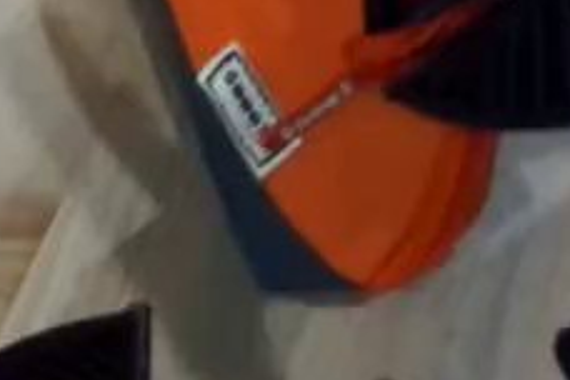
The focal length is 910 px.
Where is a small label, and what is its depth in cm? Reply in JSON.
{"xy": [228, 81], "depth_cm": 27.9}
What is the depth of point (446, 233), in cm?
25.9
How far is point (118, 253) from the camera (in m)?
0.301
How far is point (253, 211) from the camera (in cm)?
29.4
